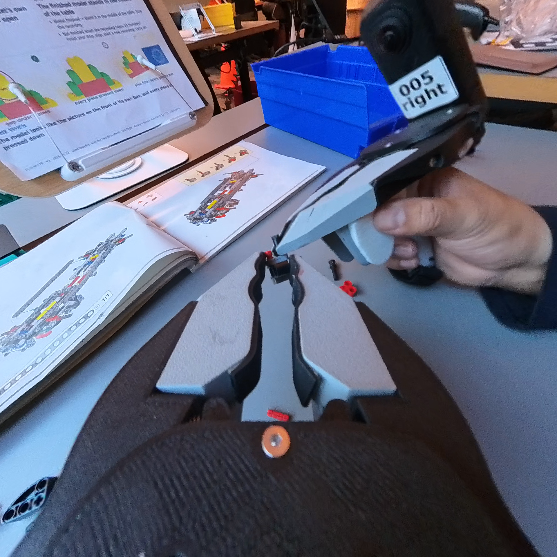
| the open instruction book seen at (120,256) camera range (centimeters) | 25 |
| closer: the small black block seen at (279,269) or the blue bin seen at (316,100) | small black block |
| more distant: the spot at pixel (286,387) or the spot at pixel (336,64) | spot at pixel (336,64) |
